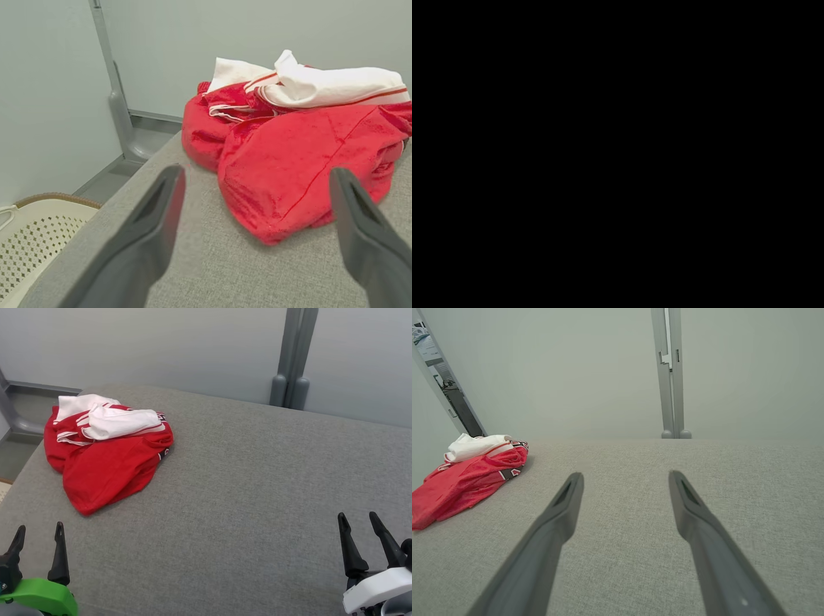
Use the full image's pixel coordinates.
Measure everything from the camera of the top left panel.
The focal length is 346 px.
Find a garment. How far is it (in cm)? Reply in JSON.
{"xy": [299, 152], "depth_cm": 31.2}
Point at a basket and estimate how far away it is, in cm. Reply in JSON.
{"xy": [5, 256], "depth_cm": 61.3}
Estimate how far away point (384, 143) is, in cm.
30.2
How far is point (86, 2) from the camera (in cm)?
67.2
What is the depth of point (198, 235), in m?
0.29
